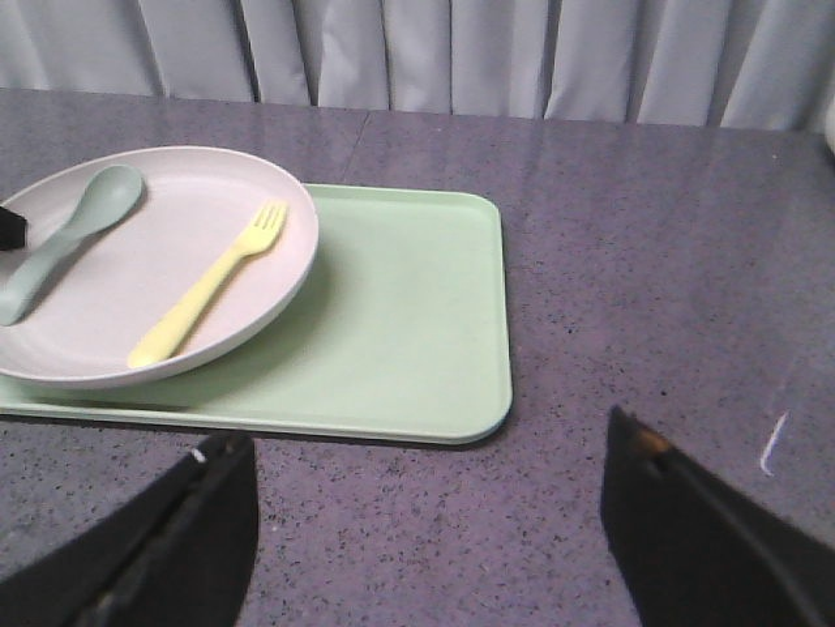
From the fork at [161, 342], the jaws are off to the right as seen in the photo.
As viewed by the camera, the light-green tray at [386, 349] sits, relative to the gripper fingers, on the left.
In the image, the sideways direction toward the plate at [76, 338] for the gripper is left.
